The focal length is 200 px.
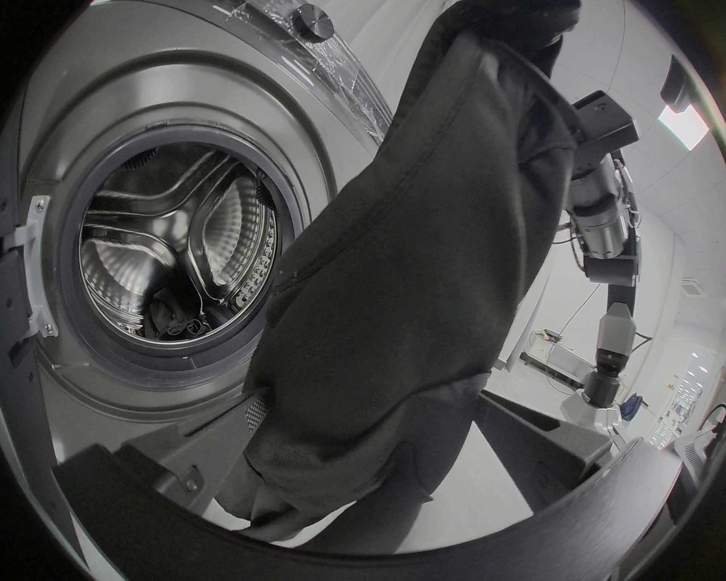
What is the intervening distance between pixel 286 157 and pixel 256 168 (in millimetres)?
42

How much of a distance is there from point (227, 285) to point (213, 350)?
29.4cm

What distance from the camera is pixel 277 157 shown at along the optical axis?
204 millimetres

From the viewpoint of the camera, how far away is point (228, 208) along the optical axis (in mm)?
433

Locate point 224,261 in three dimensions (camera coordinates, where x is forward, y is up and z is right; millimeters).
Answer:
(477, 81, -385)

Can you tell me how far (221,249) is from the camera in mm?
459

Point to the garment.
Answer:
(424, 250)

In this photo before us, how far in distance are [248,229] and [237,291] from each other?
0.18 metres

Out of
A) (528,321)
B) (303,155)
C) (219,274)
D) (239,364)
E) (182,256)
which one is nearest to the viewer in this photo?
(303,155)

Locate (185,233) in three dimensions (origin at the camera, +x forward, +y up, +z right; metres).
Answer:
(0.344, 0.130, -0.405)

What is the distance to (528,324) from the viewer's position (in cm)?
145.5

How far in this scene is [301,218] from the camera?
0.27 meters

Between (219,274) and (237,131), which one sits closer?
(237,131)

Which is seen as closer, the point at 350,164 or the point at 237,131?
the point at 237,131

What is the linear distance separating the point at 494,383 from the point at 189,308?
200.3 centimetres

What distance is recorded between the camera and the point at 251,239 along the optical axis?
52.8 cm

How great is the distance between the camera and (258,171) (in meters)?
0.20

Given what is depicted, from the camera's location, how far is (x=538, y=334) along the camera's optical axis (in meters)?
1.76
